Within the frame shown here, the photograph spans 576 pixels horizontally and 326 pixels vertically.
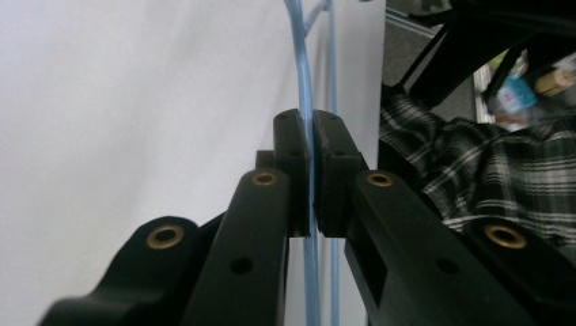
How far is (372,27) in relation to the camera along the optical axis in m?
0.338

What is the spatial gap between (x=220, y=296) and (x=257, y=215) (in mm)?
22

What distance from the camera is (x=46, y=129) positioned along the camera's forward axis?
0.217 meters

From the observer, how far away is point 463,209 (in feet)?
1.031

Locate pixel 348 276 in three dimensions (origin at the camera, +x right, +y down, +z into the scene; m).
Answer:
(0.049, 0.092, 0.240)

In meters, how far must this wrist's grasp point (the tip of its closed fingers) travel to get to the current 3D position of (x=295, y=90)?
0.187

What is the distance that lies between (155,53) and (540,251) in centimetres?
28.4

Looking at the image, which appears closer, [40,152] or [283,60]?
[40,152]

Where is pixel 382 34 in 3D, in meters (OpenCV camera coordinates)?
(0.109, -0.149, 0.339)

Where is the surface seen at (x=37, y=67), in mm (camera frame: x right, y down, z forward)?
(-196, -75, 229)

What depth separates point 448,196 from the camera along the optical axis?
0.308 metres

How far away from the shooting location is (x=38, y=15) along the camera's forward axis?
0.242 meters

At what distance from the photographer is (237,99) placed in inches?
10.40

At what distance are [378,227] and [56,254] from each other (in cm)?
22.3

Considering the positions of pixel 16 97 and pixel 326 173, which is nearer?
pixel 326 173

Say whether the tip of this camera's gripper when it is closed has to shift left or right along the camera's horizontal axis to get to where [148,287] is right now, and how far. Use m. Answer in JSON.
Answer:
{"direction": "left", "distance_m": 0.029}

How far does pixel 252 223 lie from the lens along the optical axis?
0.210ft

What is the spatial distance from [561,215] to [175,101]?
1.187 feet

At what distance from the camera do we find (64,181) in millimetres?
210

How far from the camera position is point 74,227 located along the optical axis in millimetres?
202

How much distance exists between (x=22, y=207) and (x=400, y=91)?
1.322 ft

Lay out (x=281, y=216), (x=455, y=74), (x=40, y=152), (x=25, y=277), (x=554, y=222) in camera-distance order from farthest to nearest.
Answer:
(x=455, y=74) → (x=554, y=222) → (x=40, y=152) → (x=25, y=277) → (x=281, y=216)

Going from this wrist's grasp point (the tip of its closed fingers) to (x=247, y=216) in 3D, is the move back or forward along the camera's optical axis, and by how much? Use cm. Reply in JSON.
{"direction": "back", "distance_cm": 4.2}

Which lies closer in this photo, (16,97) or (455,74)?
(16,97)

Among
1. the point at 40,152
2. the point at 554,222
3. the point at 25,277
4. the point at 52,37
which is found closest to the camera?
the point at 25,277

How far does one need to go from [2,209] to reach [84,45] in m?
0.140

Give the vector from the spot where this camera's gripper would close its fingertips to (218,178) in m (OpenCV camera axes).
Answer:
(-0.061, 0.017, 0.131)
